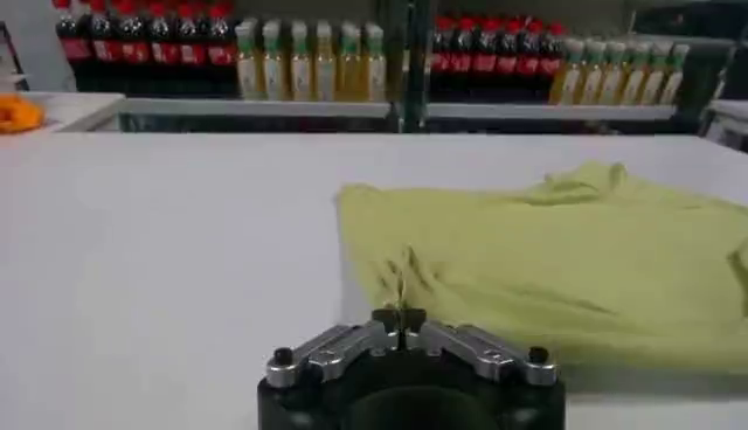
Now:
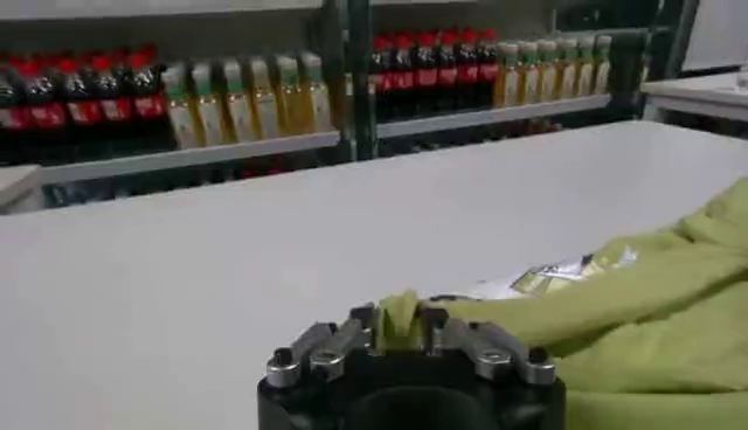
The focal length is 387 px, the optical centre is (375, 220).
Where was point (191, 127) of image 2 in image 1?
[254, 80]
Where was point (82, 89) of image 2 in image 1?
[165, 31]
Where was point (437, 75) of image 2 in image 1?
[495, 62]
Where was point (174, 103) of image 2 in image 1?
[243, 55]
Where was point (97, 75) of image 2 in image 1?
[180, 20]
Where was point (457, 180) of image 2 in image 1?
[486, 163]
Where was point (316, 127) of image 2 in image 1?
[368, 97]
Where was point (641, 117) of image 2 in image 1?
[704, 134]
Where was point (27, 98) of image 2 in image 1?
[120, 34]
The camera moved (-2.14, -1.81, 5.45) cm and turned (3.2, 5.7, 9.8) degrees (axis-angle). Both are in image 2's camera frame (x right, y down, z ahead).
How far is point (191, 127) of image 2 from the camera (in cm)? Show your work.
In image 1: (254, 80)
Lens distortion: small
Corrected for the turn = (254, 80) rotated by (-3.2, -5.7, -9.8) degrees = (192, 125)
Parallax in y = 125 - 127 = -2 px, too small to triangulate
Depth by eye ≈ 101.1 cm
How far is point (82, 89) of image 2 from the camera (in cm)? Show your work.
In image 1: (165, 31)
Lens distortion: small
Corrected for the turn = (165, 31) rotated by (-3.2, -5.7, -9.8) degrees = (89, 89)
Parallax in x = 89 - 82 = 7 px, too small to triangulate
Depth by eye ≈ 91.3 cm
